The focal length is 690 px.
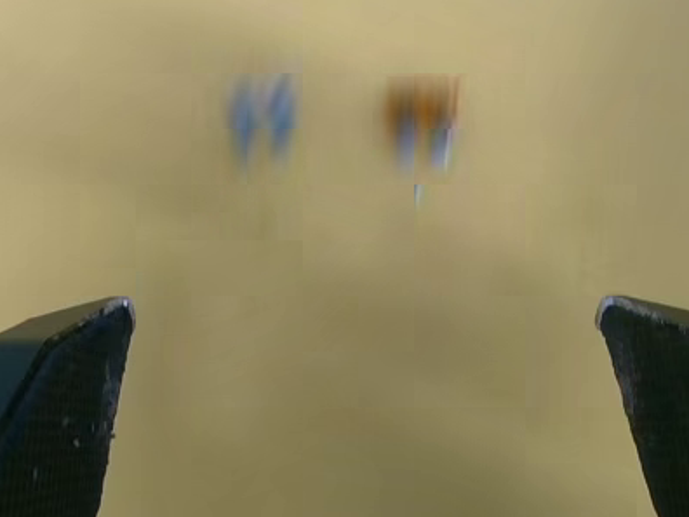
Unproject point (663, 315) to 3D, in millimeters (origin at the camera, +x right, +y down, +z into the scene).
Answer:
(42, 8, 93)

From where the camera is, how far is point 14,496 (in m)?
0.063

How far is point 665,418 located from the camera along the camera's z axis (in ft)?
0.285

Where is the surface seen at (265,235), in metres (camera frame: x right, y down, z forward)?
(-0.018, -0.005, 0.155)

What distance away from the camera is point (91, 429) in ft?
0.273

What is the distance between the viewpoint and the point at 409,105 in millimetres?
169

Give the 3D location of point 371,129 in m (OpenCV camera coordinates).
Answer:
(0.006, -0.031, 0.167)

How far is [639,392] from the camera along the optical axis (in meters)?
0.095

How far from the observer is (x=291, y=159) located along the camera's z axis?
0.533ft

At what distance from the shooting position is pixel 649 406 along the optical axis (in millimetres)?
92

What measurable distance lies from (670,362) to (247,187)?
0.100 meters

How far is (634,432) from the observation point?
9.8 centimetres

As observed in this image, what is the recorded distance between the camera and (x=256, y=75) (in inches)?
6.65
